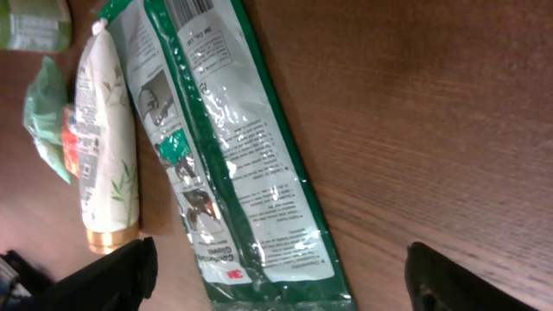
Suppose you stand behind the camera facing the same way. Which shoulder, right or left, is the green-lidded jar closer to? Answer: left
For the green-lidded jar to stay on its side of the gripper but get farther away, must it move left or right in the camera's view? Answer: left
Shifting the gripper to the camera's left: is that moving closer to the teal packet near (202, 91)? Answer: yes
